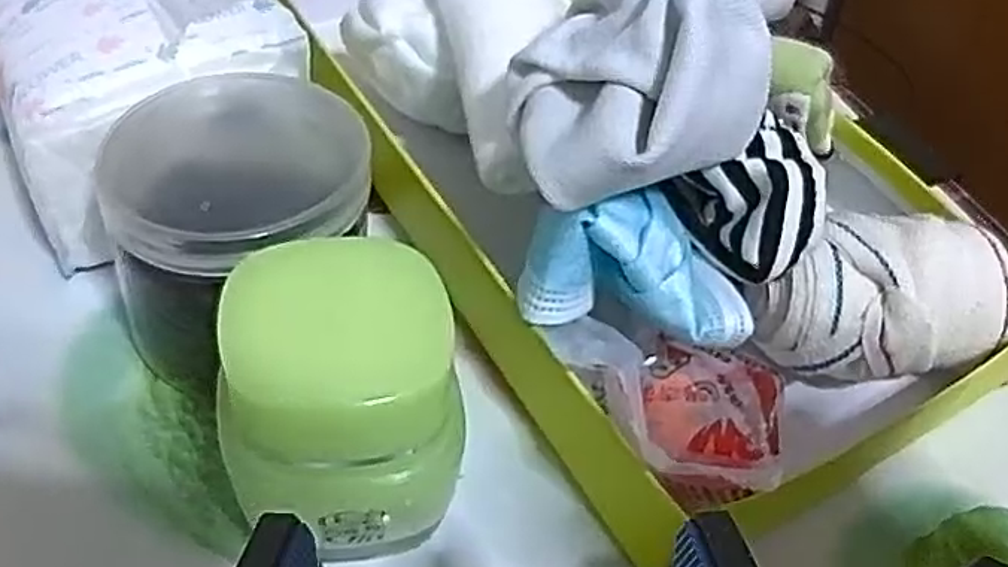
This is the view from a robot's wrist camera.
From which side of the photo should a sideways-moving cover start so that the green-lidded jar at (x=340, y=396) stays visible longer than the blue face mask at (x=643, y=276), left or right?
right
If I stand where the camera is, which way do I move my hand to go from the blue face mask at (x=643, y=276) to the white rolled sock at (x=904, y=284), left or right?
right
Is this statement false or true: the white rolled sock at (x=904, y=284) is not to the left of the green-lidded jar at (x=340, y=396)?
true
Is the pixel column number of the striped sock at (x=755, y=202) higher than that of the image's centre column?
yes
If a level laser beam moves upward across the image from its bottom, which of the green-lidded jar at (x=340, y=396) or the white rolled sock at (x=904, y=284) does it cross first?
the green-lidded jar
